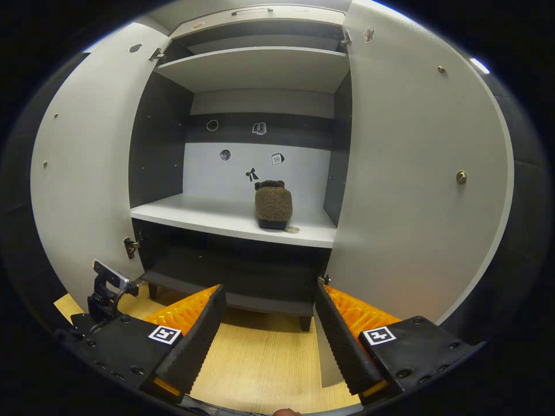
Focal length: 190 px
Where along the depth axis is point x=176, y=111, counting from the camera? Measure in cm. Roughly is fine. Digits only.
46
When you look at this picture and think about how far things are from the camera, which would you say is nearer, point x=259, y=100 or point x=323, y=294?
point x=323, y=294
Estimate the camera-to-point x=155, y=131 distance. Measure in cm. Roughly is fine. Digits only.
40
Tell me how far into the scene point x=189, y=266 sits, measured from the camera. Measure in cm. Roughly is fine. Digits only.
48
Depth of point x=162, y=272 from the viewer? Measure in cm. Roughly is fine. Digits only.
42
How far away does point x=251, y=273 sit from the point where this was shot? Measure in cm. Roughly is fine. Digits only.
49
